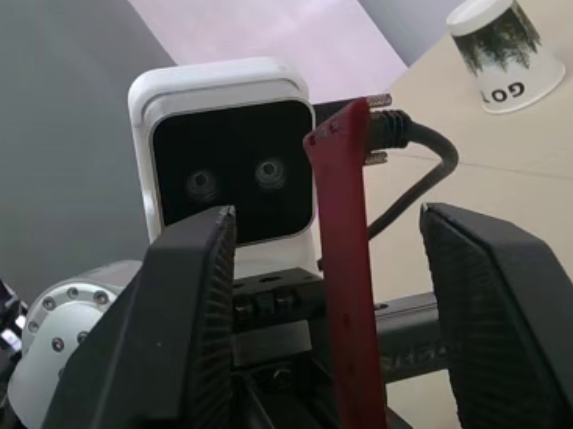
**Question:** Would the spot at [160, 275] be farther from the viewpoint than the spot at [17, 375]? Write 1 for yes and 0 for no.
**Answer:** 0

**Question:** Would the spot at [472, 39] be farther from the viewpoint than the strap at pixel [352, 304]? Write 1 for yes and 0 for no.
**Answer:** 1

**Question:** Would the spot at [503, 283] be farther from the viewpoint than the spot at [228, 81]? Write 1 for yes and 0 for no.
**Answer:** 0

